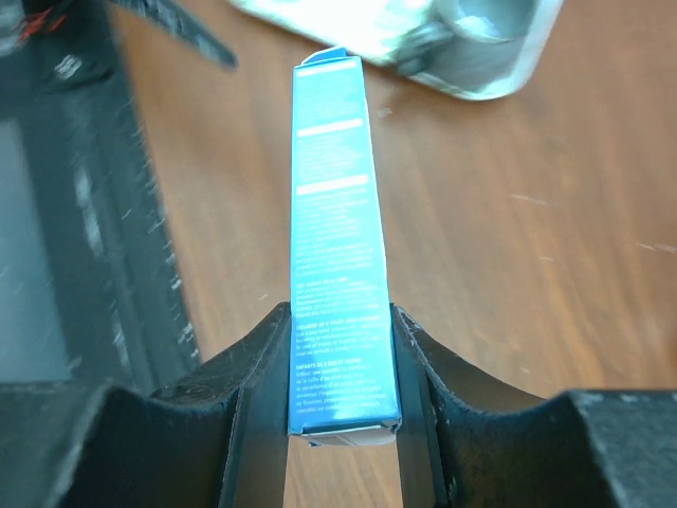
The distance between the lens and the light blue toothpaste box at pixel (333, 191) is 15.3 centimetres.
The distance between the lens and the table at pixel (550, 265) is 39.2 centimetres.
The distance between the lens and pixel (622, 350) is 38.7 centimetres.
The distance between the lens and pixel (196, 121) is 39.6 centimetres.
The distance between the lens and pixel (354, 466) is 37.3 centimetres.
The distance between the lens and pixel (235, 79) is 40.0 centimetres.
